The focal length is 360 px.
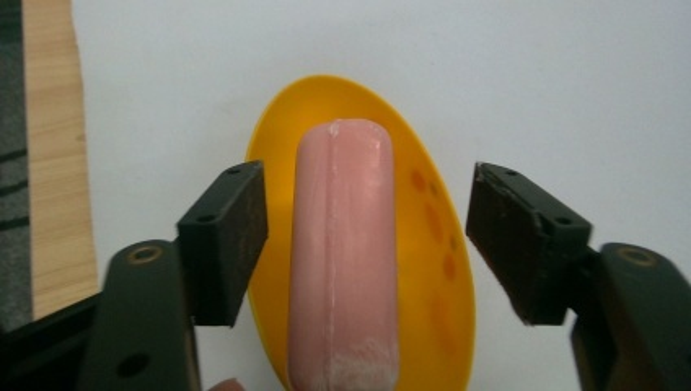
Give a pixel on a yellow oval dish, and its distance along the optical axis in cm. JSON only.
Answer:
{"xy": [424, 245], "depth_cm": 13.7}

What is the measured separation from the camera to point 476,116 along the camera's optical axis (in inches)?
7.68

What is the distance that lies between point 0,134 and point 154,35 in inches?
30.11

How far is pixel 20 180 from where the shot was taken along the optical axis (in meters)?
0.68

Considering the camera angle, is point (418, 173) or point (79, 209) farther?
point (79, 209)

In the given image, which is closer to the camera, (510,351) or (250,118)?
(510,351)

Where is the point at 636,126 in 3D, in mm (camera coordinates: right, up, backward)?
(165, 40, -199)

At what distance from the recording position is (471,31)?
21.3cm

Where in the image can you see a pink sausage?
(343, 245)

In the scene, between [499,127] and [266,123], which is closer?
[266,123]

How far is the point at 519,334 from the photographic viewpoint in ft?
0.53

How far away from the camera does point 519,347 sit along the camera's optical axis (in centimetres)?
16.0

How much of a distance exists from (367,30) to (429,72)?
4.5cm

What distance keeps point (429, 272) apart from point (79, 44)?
0.734 feet

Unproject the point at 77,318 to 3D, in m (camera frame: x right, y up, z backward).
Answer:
(-0.051, -0.023, -0.066)

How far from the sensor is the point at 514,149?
0.624 feet

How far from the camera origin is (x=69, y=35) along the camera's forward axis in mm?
208

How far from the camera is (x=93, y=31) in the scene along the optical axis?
0.655ft

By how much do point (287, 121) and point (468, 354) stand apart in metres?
0.10
